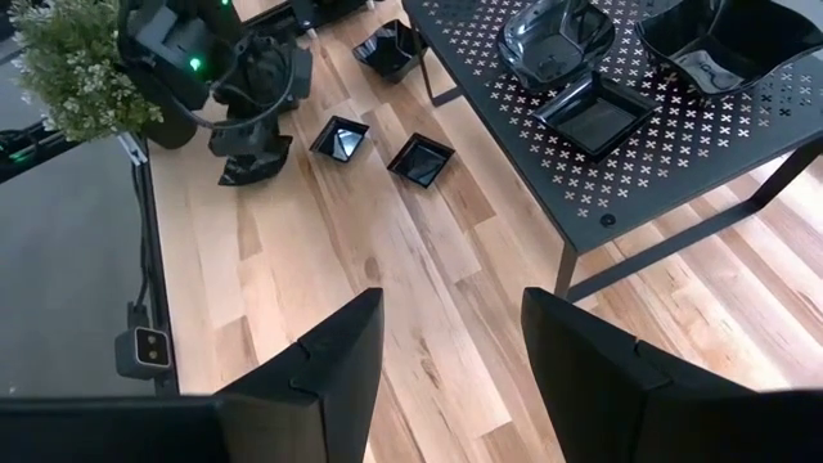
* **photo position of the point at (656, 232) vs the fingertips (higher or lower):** Higher.
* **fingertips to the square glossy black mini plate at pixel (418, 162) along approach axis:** 41 centimetres.
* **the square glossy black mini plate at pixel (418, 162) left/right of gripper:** Left.
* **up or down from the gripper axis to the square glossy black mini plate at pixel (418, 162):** Down.
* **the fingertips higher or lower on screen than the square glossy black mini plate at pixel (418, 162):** Lower.
